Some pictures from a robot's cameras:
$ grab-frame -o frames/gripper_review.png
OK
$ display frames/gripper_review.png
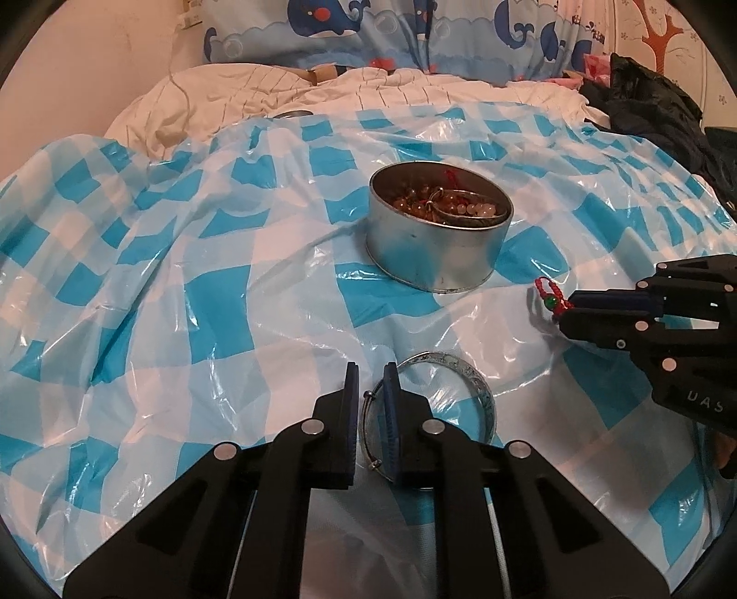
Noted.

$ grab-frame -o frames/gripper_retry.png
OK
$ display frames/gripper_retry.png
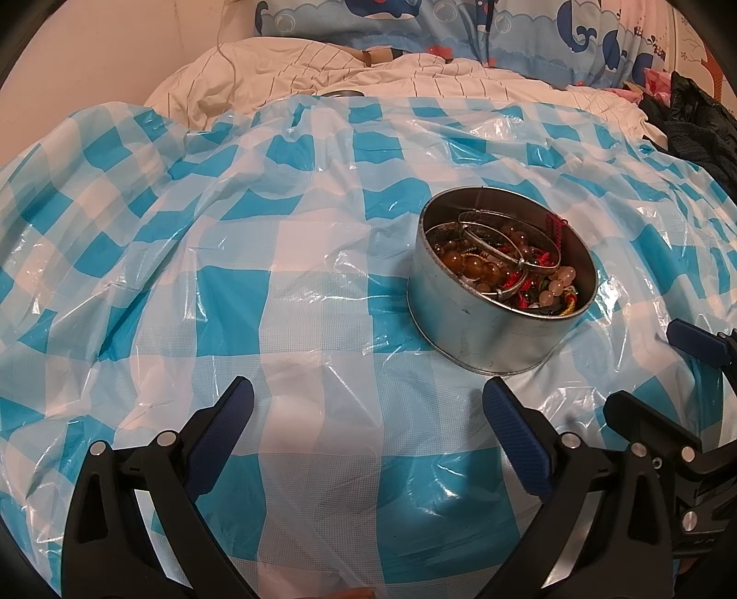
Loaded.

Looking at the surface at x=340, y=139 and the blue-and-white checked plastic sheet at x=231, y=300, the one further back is the surface at x=340, y=139.
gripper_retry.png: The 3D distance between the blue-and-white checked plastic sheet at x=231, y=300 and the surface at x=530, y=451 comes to 15 cm.
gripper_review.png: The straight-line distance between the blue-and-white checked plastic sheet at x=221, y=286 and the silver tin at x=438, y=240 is 13 cm.
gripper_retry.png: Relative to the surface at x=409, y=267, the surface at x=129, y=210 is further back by 7 cm.
